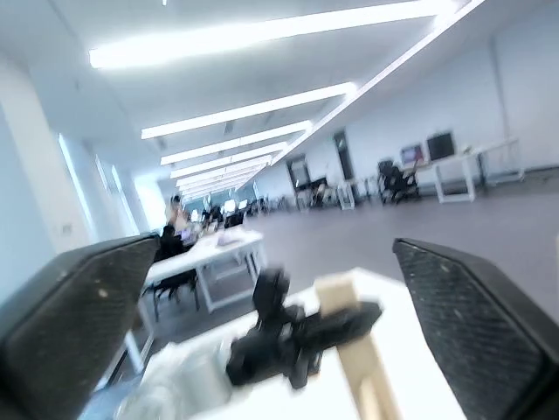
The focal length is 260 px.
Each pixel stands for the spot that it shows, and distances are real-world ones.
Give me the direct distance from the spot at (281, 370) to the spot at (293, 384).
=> About 1.5 centimeters.
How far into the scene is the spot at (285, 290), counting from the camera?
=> About 25.7 centimeters from the camera.
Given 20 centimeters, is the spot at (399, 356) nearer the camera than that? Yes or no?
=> no
